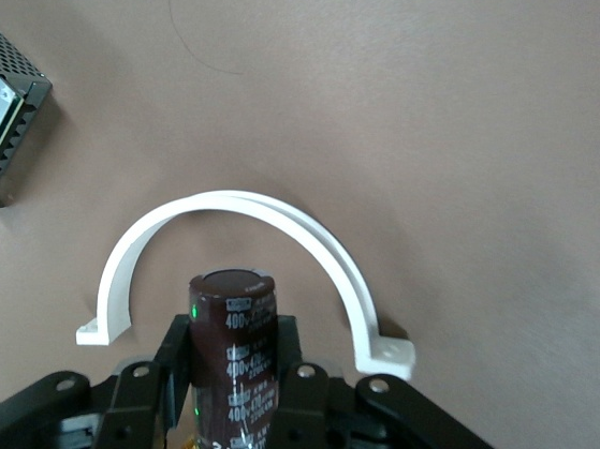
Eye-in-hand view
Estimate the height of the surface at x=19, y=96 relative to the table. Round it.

~3 cm

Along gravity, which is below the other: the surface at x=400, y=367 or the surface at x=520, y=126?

The surface at x=520, y=126

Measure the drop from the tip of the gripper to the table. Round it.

~8 cm

